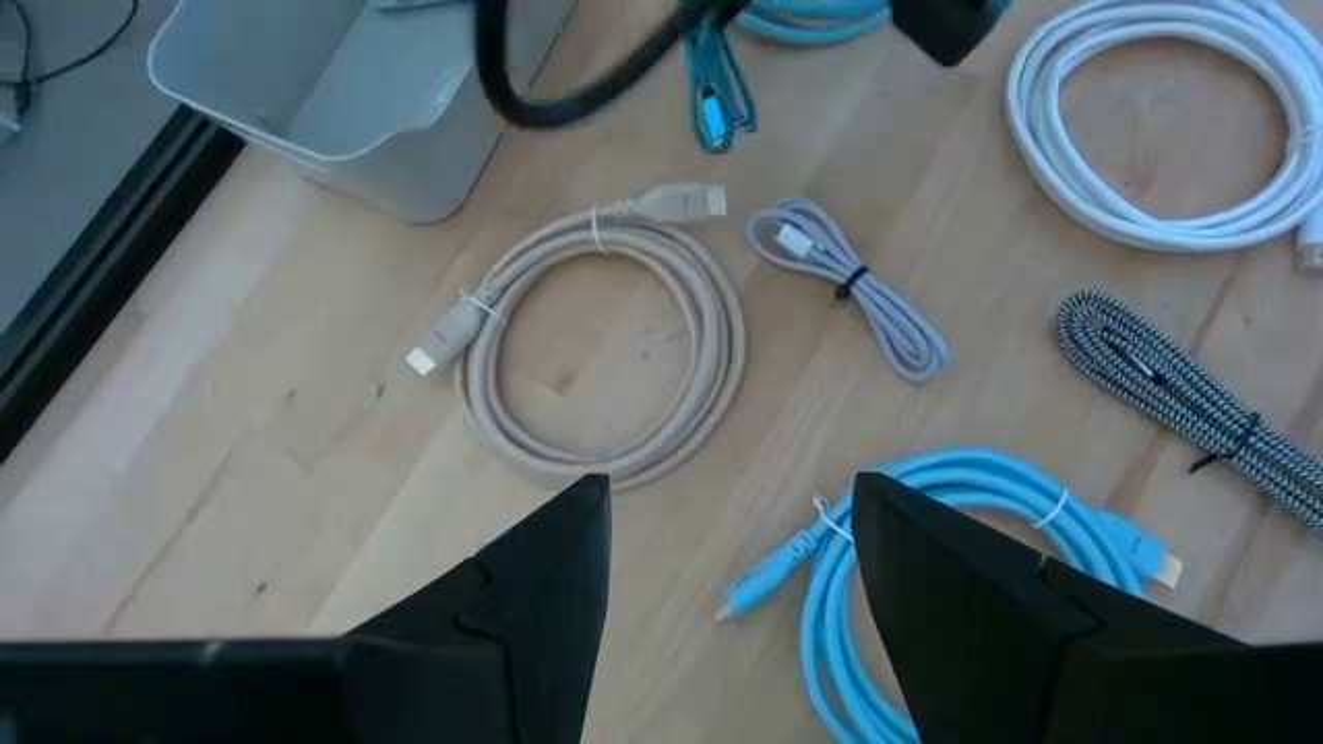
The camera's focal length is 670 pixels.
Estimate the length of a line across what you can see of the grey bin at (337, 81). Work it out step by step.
True size ≈ 15.0 cm
Edge pixels: (196, 107), (496, 113)
Apparent size = √((496 − 196)² + (113 − 107)²) = 300 px
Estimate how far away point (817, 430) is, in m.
0.312
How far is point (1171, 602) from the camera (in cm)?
27.6
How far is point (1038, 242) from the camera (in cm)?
31.7
